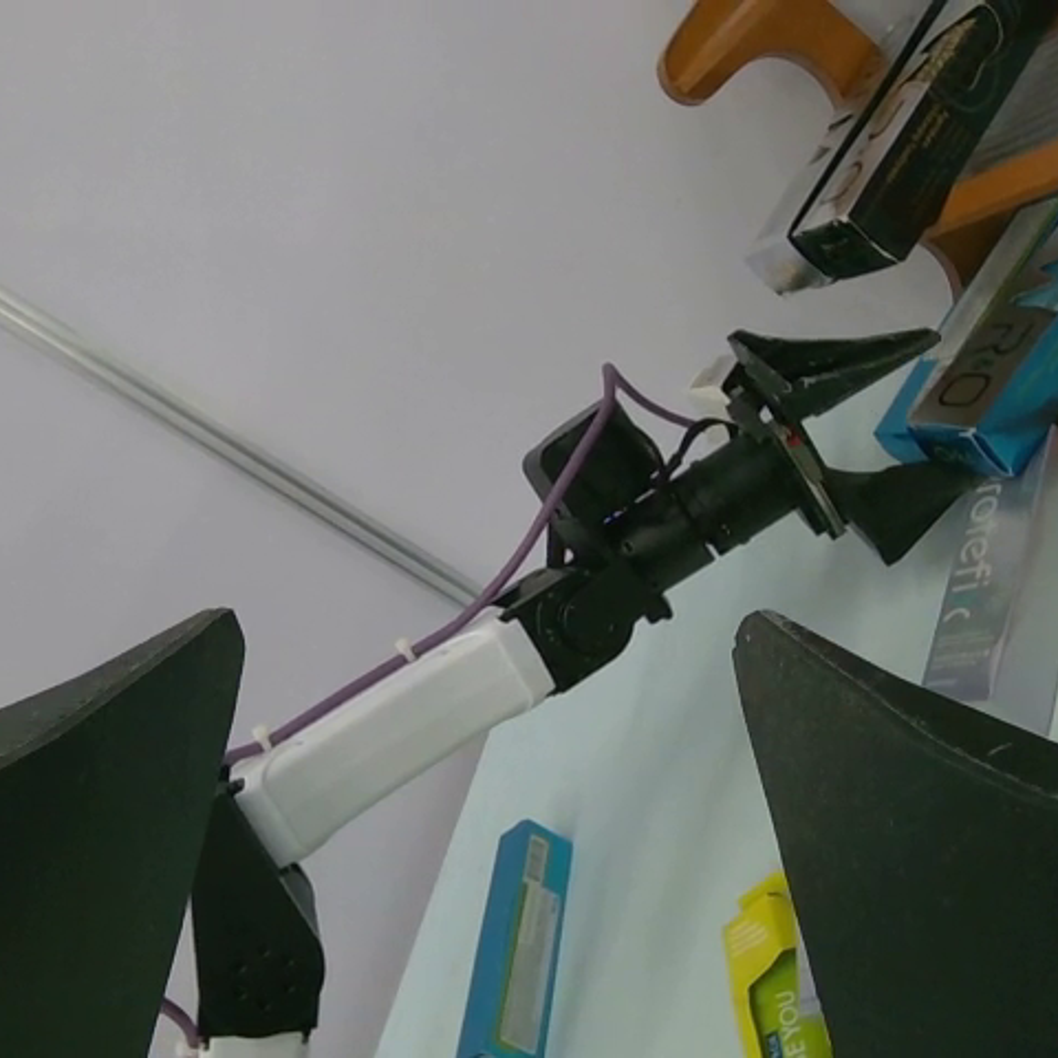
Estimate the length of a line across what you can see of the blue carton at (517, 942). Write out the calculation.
Real size ≈ 5.9 cm
Edge pixels: (481, 936), (559, 949)
Apparent size = √((559 - 481)² + (949 - 936)²) = 79 px
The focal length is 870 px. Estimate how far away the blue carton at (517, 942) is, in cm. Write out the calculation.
Distance from the camera = focal length · real size / apparent size = 870 · 5.9 / 79 = 65.0 cm
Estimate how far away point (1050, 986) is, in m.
0.067
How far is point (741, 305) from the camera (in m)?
0.743
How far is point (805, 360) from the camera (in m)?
0.461
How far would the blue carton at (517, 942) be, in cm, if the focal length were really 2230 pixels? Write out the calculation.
Distance from the camera = focal length · real size / apparent size = 2230 · 5.9 / 79 = 166.5 cm
